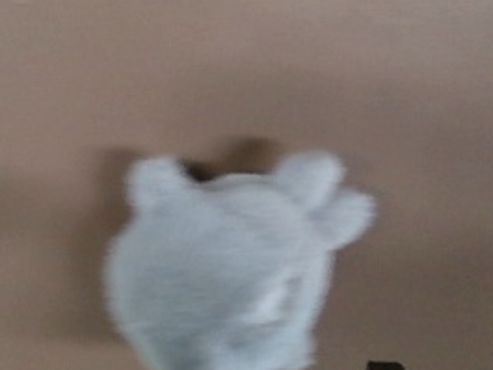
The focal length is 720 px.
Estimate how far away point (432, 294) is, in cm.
34.8
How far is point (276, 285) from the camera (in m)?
0.270
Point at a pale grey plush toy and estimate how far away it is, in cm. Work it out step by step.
Pixel: (218, 272)
Opposite edges: (115, 238), (314, 323)
Span in pixels = √((314 - 115)² + (323 - 238)²) = 216 px
True span ≈ 8.7 cm
Distance = focal length · true span / span in pixels = 720 · 8.7 / 216 = 29.0 cm
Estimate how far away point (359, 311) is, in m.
0.343
